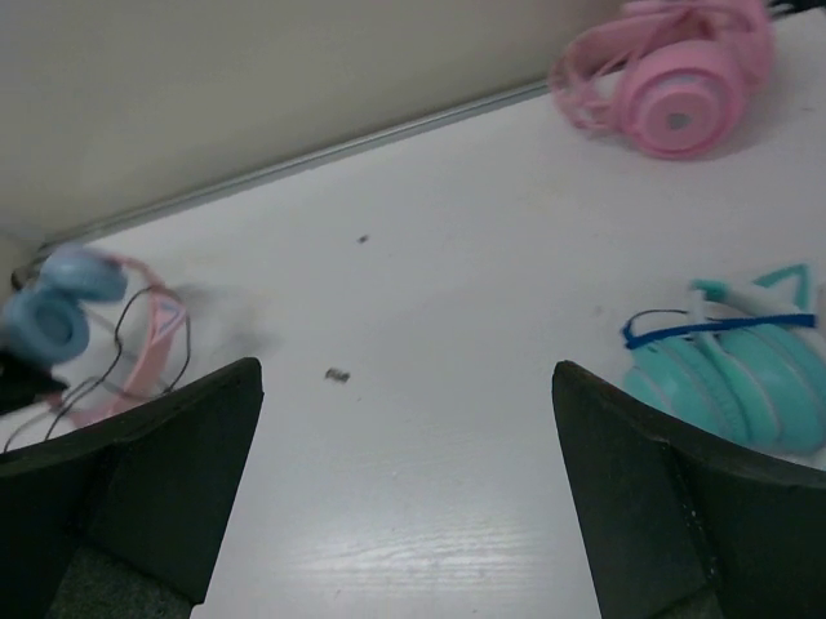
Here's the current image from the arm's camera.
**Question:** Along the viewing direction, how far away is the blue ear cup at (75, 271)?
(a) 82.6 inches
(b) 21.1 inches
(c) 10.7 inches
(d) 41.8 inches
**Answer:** (b) 21.1 inches

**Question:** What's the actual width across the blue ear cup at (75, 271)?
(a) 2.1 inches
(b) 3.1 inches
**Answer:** (a) 2.1 inches

